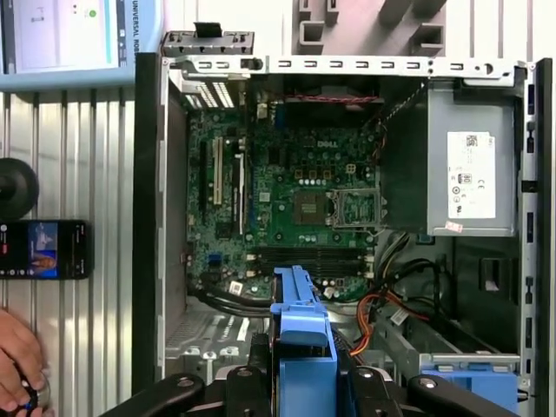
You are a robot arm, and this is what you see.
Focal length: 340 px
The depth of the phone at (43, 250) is 0.45 m.
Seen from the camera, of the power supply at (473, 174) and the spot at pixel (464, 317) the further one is the spot at pixel (464, 317).
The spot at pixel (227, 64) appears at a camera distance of 0.29 m.
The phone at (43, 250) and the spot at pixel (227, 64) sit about 0.36 m from each other.
